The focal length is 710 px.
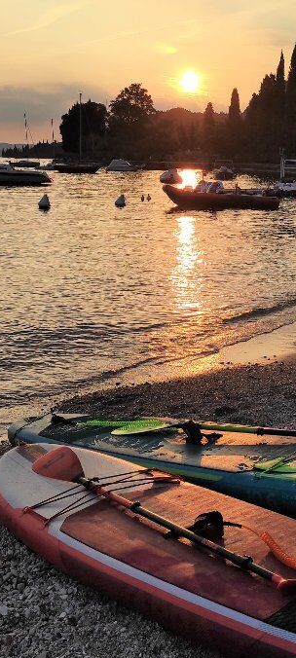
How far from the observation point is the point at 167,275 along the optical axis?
74.8ft

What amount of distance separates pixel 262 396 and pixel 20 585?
5.53 m

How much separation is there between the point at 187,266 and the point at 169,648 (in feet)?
68.6

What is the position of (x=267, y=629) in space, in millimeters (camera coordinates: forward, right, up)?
(4181, 684, -1710)

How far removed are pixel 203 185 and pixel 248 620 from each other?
50.3 metres

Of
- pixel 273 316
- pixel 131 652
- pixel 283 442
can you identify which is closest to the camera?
pixel 131 652

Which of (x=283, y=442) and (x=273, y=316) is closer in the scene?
(x=283, y=442)

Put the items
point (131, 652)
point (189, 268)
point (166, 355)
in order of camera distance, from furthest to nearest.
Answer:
point (189, 268), point (166, 355), point (131, 652)

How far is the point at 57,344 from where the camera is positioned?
13728 millimetres

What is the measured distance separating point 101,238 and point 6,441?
27.4 metres

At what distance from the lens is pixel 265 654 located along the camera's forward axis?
4153 millimetres

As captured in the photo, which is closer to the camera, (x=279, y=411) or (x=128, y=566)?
(x=128, y=566)

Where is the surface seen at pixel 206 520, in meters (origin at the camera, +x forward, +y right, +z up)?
(5.12, 0.42, -1.35)

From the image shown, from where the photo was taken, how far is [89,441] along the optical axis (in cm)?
716

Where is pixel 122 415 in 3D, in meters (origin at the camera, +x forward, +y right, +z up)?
(9.46, -0.34, -1.13)

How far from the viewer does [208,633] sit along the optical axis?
4376 millimetres

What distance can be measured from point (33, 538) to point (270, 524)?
1.79m

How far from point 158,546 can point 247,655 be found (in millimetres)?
1034

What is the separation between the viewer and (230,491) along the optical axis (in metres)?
6.26

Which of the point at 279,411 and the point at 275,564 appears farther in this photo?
the point at 279,411

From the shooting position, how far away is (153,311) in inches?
666

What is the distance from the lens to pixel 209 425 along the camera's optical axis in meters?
7.28

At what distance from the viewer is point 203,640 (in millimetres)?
4445
